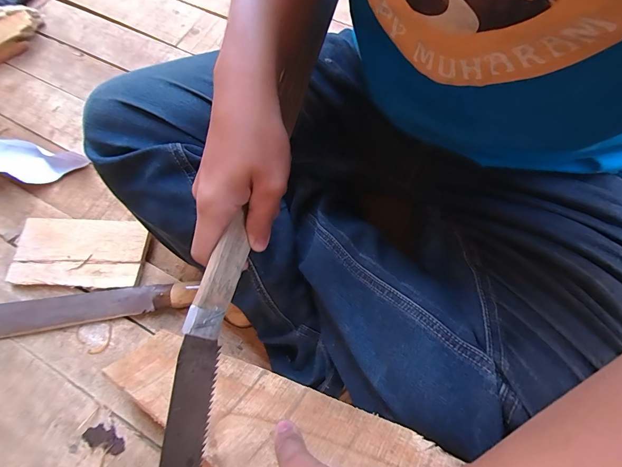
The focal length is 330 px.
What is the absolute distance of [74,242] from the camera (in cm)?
46.9

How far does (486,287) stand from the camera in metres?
0.25

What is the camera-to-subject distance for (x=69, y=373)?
1.366 feet

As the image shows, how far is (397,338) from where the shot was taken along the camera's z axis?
240 millimetres

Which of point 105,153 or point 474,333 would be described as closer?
point 474,333

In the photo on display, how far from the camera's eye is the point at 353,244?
1.028ft

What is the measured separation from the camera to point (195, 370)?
22.8cm

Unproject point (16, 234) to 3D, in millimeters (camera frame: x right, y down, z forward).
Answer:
(-433, 2, 496)

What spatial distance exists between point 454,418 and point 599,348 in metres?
0.10

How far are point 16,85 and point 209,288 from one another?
0.69 meters

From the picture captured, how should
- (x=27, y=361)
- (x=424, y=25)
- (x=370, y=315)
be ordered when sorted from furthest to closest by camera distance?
(x=27, y=361) → (x=370, y=315) → (x=424, y=25)

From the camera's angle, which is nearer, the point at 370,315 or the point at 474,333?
the point at 474,333

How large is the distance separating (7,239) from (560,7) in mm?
667

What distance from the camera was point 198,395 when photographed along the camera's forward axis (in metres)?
0.23

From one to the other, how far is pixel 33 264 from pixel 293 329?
1.264 feet

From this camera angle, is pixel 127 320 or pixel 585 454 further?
pixel 127 320

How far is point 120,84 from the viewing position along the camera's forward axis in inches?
12.57

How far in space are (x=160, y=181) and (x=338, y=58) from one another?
0.23 metres

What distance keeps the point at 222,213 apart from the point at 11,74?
0.71 metres

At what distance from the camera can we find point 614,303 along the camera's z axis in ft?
0.71

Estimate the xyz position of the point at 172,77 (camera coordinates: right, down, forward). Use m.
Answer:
(-0.134, -0.151, 0.323)

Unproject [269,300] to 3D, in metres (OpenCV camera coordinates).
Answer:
(-0.041, 0.065, 0.323)

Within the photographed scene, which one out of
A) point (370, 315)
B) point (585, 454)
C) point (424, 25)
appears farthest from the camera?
point (370, 315)
